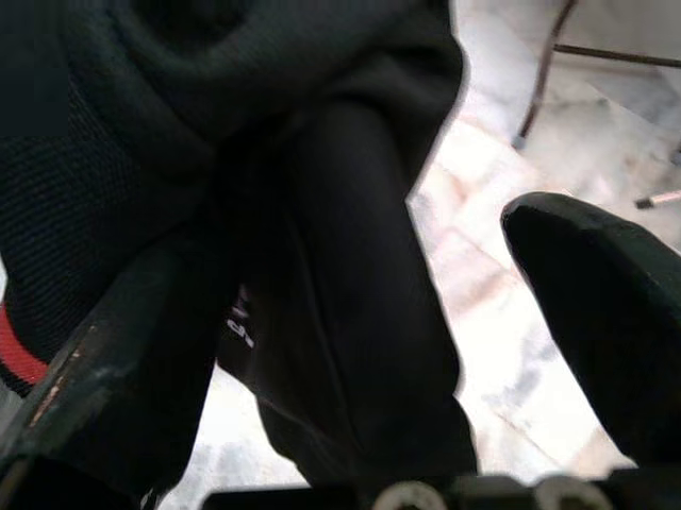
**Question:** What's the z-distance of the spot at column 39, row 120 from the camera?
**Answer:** The spot at column 39, row 120 sits about 0.062 metres away.

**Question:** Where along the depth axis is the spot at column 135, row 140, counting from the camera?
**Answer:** Around 0.063 metres.

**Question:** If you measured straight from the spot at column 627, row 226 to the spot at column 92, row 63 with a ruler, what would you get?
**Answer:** roughly 0.088 metres

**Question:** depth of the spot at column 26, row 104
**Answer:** 0.064 metres or so.

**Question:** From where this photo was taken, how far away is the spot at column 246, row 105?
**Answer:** I'd say 0.069 metres.

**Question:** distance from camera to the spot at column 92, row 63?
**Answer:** Depth: 0.060 metres.

